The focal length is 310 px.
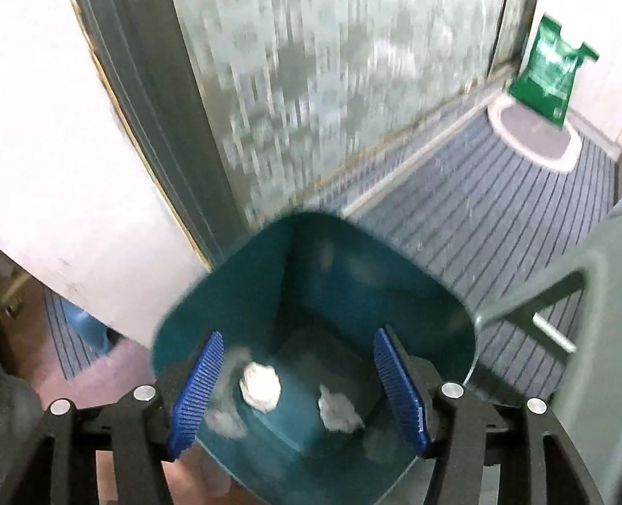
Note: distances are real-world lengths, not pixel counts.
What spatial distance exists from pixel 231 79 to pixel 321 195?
11.13 inches

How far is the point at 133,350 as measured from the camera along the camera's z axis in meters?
0.65

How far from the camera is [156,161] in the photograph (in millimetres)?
236

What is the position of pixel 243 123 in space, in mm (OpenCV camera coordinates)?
(-72, -141, 308)

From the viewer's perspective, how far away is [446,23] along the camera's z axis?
423 mm

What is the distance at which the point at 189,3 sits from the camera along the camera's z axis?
172 millimetres

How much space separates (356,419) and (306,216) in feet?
1.05

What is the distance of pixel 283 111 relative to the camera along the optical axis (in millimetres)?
336

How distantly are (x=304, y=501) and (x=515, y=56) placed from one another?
1643 millimetres

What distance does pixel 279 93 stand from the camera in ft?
1.03

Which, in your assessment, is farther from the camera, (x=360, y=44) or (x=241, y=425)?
(x=241, y=425)

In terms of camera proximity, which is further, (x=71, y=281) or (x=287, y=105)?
(x=287, y=105)

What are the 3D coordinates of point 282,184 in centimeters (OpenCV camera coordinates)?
(-4.1, -9.7, 43.0)

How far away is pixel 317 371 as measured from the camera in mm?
466

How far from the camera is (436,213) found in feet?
2.10

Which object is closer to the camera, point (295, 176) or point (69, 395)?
point (295, 176)

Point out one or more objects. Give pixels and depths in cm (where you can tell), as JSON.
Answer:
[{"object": "dark teal trash bin", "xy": [429, 284], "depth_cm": 25.7}, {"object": "grey-green plastic stool", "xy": [598, 294]}]

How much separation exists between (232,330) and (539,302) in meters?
0.33
